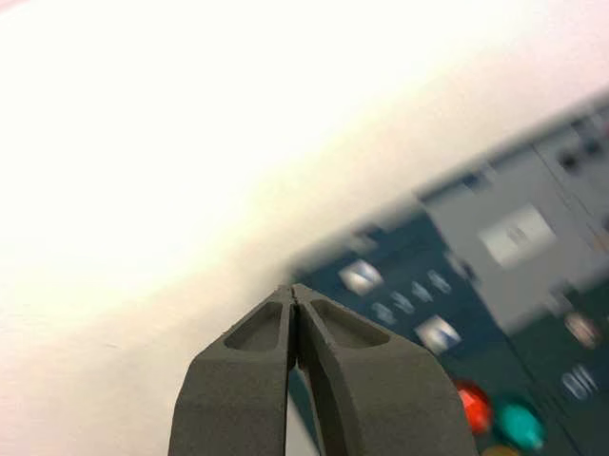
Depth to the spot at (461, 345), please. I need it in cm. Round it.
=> about 29 centimeters
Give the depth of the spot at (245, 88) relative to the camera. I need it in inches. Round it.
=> about 14 inches
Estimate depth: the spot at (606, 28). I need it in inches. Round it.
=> about 16 inches
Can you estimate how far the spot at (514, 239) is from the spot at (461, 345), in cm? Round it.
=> about 9 centimeters
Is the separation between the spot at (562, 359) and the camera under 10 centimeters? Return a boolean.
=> false
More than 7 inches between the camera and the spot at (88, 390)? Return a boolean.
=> true
